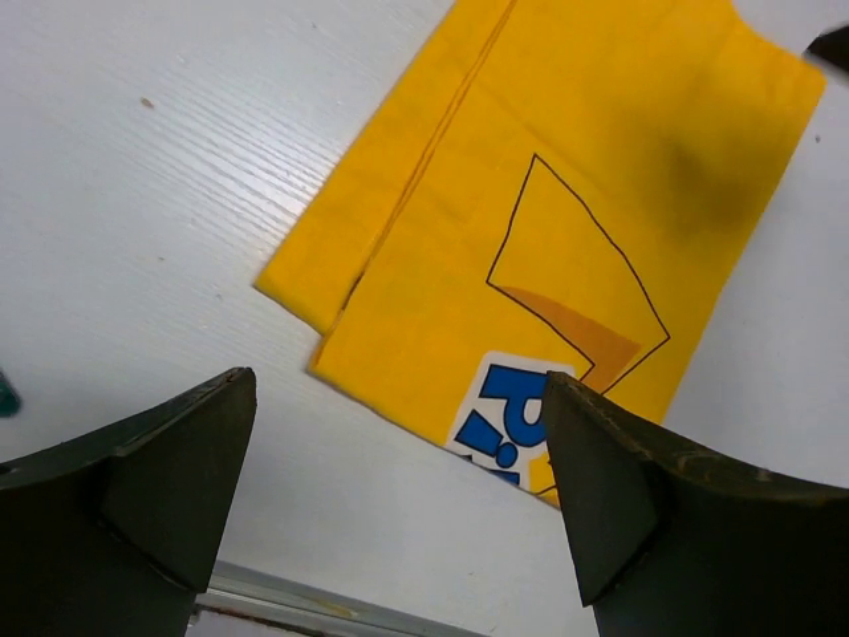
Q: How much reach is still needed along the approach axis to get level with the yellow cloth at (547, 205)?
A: The approach depth from the fingertips to the yellow cloth at (547, 205) is about 8.1 inches.
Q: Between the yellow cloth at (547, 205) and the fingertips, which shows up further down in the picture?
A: In the picture, the fingertips appear further down.
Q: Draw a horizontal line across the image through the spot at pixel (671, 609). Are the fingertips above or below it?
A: The fingertips appear above the spot at pixel (671, 609) in the image.
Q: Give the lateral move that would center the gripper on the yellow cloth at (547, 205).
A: I need to move sideways to line up with the yellow cloth at (547, 205), and the move is 3.7 inches right.
